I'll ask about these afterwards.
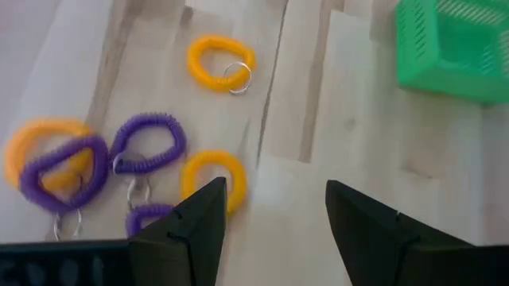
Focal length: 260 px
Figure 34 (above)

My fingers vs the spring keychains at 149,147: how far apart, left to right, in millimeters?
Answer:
Left 90 millimeters.
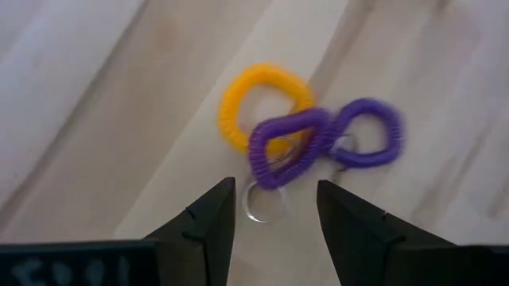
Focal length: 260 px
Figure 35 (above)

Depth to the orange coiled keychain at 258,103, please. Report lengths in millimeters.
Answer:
149 millimeters.
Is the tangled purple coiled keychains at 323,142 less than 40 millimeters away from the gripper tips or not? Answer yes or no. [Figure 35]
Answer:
No.
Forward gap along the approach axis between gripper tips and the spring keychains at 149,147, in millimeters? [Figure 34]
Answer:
82 millimeters.
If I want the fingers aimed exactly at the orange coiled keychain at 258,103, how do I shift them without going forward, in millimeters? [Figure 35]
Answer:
Left 9 millimeters, up 27 millimeters.
